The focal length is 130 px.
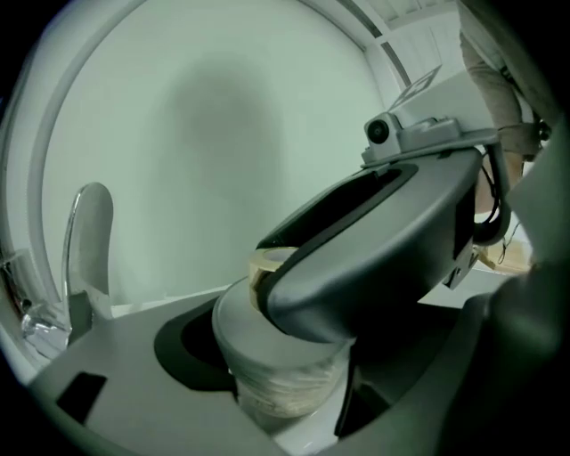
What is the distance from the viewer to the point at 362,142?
49.3cm

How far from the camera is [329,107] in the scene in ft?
1.21

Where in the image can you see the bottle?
(289,388)

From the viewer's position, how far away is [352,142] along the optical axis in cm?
44.9

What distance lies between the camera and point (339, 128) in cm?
40.3

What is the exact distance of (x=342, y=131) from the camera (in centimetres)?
41.1

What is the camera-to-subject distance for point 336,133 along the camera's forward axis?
397 mm

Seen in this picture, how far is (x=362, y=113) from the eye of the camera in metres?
0.49

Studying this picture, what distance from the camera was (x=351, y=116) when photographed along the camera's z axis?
1.440 ft
